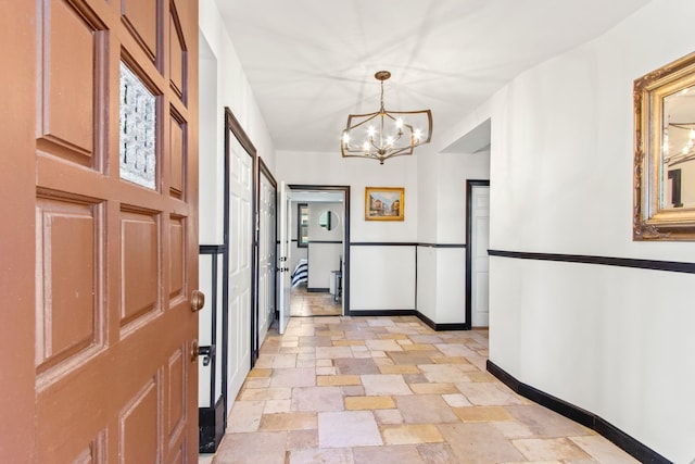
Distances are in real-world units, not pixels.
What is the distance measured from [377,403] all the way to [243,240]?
1.63 metres

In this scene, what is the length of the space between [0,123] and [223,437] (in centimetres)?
234

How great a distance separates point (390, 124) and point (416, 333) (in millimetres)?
2636

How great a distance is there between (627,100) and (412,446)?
2418 millimetres

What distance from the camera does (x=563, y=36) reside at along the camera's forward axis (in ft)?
7.80

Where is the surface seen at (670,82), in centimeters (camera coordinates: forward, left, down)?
(190, -167, -78)

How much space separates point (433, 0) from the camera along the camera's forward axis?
2.03m

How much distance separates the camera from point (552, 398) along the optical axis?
2643mm

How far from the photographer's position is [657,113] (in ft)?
6.48

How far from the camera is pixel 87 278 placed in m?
0.62

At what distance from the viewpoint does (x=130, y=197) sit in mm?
750

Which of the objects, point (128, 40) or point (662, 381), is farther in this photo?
point (662, 381)

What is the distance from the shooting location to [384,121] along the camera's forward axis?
165 inches

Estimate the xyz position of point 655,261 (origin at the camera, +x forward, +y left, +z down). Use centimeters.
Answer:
(197, -166, 16)

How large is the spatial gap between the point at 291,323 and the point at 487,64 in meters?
4.00

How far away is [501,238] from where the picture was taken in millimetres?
3248

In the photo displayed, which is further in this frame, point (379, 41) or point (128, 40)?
point (379, 41)

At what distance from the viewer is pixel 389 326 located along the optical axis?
16.6ft

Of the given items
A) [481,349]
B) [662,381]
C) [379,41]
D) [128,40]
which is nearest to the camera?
[128,40]

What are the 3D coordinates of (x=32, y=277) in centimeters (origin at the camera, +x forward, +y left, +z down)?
(48, 41, 6)

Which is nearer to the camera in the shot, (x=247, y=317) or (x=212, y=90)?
(x=212, y=90)

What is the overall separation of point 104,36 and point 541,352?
10.1 ft

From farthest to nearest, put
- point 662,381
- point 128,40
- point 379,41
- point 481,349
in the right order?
point 481,349 > point 379,41 > point 662,381 > point 128,40
